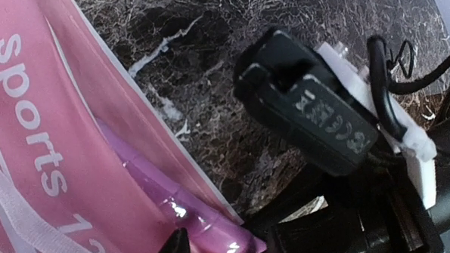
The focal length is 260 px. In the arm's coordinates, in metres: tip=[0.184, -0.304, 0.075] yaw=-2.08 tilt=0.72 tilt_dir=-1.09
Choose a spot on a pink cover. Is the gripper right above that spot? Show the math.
Pink cover: pixel (56, 78)
Going straight down, the gripper lands at: (199, 218)
Gap right in the picture ≈ -0.073 m
Gap up in the picture ≈ 0.068 m
Picture right, in the arm's axes = (cos(yaw), sin(yaw)) = (cos(-2.08), sin(-2.08)) = (-0.487, -0.873)
Picture up, in the arm's axes = (-sin(yaw), cos(yaw)) = (0.873, -0.487)
Move = gap right × picture right + gap up × picture up = -0.073 × (-0.487, -0.873) + 0.068 × (0.873, -0.487) = (0.095, 0.031) m
Goal = tip + move = (0.184, -0.304) + (0.095, 0.031) = (0.279, -0.273) m
Distance to move = √(0.095² + 0.031²) = 0.100 m
Lined up (within 0.02 m)? 0.100 ≥ 0.02, so no
